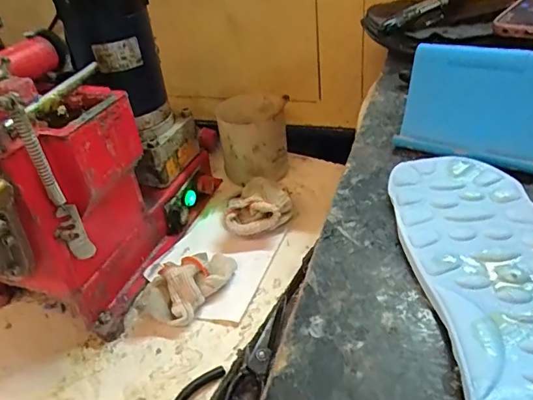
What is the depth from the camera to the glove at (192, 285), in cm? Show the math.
Edges: (220, 253), (158, 321)
Actual size across the line of sight ≈ 9.6 cm
Apparent size = √((220 - 158)² + (321 - 253)²) = 92 px
Focal length ≈ 460 px
Depth = focal length · actual size / apparent size = 460 · 9.6 / 92 = 48.0 cm
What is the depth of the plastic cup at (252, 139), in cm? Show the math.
Edges: (244, 94), (244, 184)
Actual size across the line of sight ≈ 12.8 cm
Apparent size = 184 - 94 = 90 px
Depth = focal length · actual size / apparent size = 460 · 12.8 / 90 = 65.4 cm
